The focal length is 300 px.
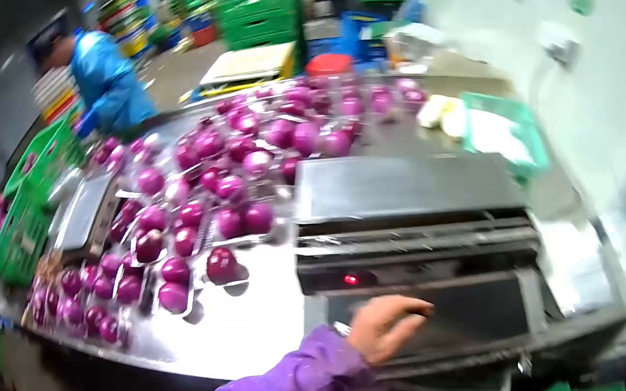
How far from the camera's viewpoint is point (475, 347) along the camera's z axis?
1.470 ft

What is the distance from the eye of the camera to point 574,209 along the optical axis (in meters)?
0.637

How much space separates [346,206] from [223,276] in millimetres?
333

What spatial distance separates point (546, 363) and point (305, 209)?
82.6 cm

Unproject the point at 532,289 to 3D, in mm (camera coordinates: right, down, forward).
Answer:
(422, 180, 438)

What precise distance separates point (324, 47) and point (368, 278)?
223.5 cm

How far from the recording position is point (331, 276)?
53.1cm

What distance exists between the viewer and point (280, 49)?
1732mm

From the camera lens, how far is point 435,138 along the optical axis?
0.907 metres

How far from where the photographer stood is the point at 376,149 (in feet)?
3.035

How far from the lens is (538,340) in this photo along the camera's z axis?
40.4 centimetres

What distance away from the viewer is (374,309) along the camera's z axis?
1.088ft

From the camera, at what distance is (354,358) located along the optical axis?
0.301m

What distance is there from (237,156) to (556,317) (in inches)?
35.14

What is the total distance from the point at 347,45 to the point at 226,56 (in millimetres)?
1007

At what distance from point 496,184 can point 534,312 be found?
11.13 inches

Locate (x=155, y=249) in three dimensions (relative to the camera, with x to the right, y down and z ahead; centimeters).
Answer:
(-41.0, 12.4, 67.4)

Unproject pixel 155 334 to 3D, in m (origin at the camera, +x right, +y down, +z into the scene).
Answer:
(-0.427, 0.336, 0.626)
